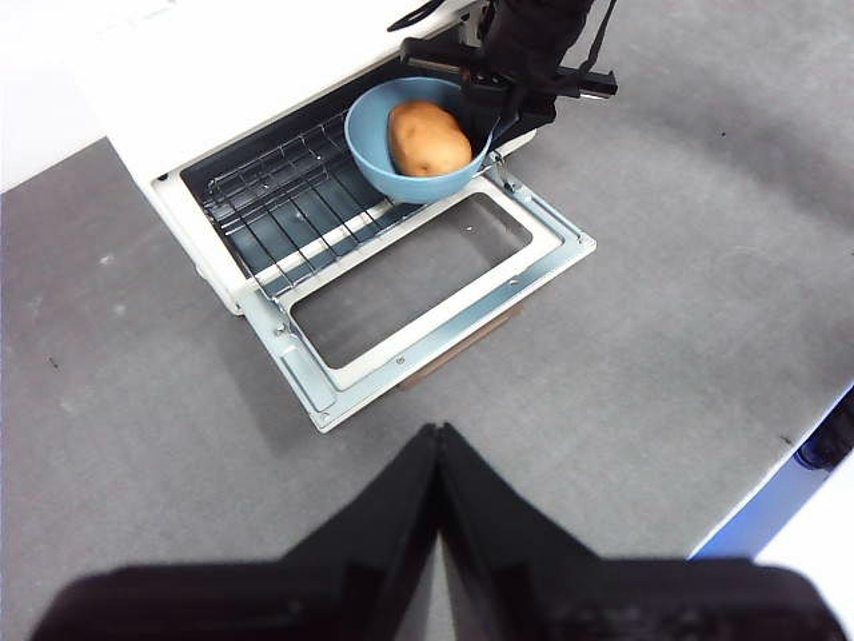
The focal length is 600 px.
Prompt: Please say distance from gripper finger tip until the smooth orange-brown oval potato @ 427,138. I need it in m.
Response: It's 0.434 meters.

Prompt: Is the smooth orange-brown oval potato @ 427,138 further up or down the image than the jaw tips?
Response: The smooth orange-brown oval potato @ 427,138 is further up in the image.

